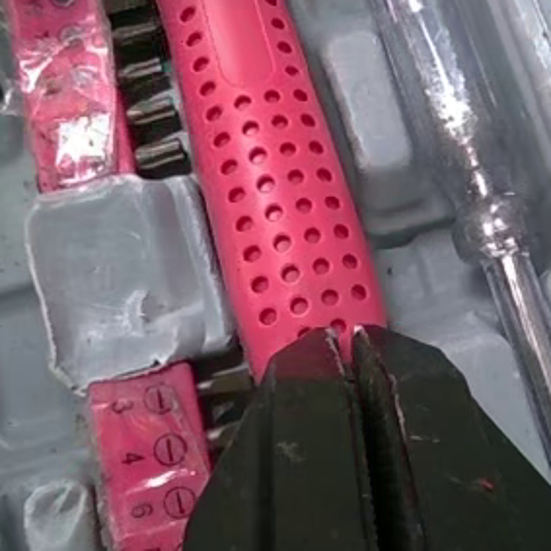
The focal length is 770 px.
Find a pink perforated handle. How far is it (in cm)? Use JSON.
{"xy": [257, 115], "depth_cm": 11.7}
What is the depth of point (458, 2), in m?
0.12
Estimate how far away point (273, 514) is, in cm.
6.3
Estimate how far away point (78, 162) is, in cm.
12.4
